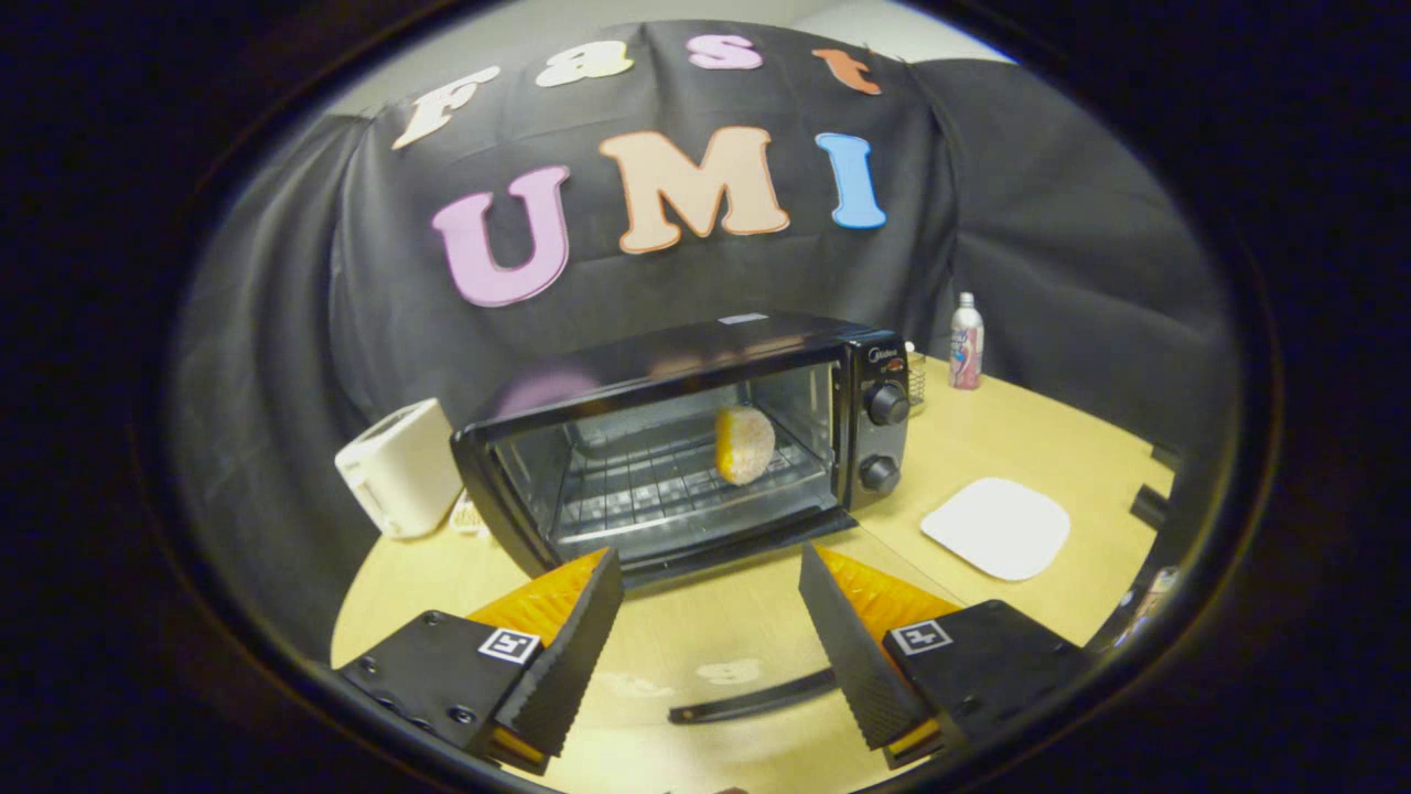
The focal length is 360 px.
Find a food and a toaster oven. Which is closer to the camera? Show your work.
Food: at (745, 443), depth ≈ 27.0 cm
Toaster oven: at (682, 441), depth ≈ 40.0 cm
Depths: 27.0 < 40.0
Answer: food
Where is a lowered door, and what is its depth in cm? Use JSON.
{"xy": [707, 651], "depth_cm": 20.9}
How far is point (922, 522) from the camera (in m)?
0.285
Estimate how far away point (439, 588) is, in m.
0.275
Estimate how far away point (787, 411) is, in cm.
35.0
